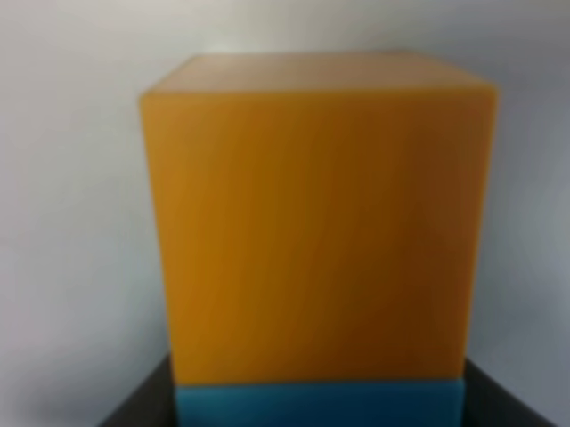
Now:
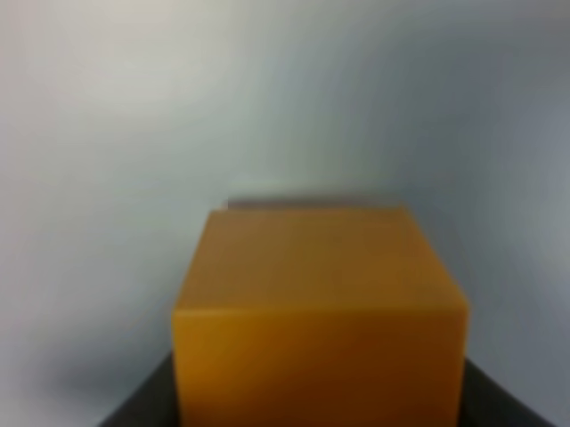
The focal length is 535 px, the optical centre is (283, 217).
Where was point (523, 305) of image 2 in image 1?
[546, 255]
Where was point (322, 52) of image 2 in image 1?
out of view
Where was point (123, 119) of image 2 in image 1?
out of view
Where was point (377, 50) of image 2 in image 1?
out of view
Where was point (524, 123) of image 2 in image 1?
out of view
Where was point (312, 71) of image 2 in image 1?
out of view
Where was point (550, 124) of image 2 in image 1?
out of view
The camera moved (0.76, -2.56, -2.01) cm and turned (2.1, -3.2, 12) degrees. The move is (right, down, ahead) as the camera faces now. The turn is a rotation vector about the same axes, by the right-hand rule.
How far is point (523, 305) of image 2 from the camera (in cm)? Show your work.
In image 1: (546, 255)
Lens distortion: small
With the camera's turn undone = (546, 255) rotated by (-2.1, 3.2, -12) degrees = (589, 216)
Disparity in y = 216 − 305 = -89 px
Pixels from centre = 216 − 217 = -1 px
Depth = (focal length × move down − pixels from centre × move ahead) / disparity = (535 × (-2.56) − (-1) × (-2.01)) / (-89) = (-1369.6 − 2.01) / (-89) = -1371.61 / (-89) = 15.4 cm
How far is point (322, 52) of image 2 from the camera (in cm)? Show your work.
In image 1: out of view, so can't triangulate
Depth ≈ 12.8 cm
